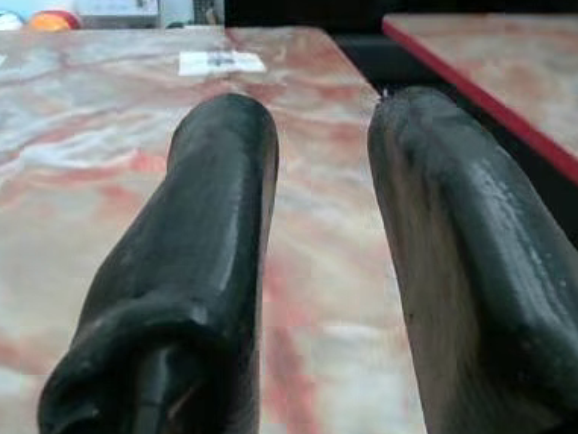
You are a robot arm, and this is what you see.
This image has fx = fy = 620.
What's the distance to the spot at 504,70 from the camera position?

Around 65.5 cm

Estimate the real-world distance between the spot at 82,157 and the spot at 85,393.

Around 39.8 cm

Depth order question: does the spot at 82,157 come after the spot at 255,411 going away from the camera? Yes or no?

Yes

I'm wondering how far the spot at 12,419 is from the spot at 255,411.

Around 19.0 cm

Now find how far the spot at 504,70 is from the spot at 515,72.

Around 1.3 cm

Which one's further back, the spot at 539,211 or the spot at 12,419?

The spot at 12,419

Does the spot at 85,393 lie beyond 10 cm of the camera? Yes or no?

No

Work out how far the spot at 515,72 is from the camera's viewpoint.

Around 64.6 cm

